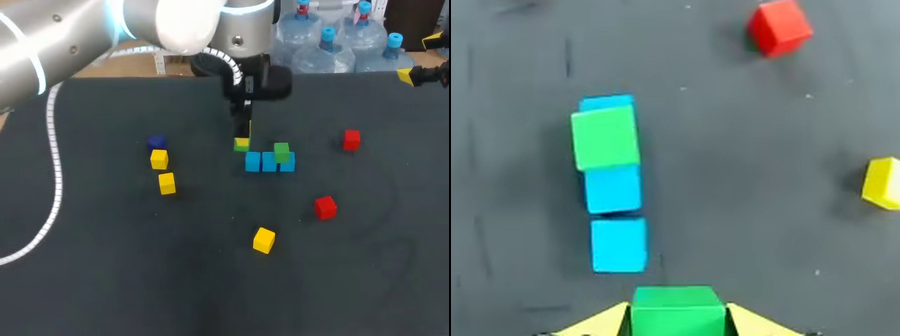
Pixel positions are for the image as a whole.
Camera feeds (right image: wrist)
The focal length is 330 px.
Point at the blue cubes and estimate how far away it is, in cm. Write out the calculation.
Location: (619, 245)
Opposite edges: (591, 245), (647, 245)
Apparent span = 647 - 591 = 56 px
True span ~ 3.3 cm
Distance = focal length * true span / apparent span = 330 * 3.3 / 56 = 19.4 cm
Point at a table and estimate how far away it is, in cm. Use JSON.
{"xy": [457, 130], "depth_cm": 21.2}
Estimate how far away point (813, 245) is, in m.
0.220
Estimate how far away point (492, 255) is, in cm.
21.0
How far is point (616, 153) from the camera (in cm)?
15.8
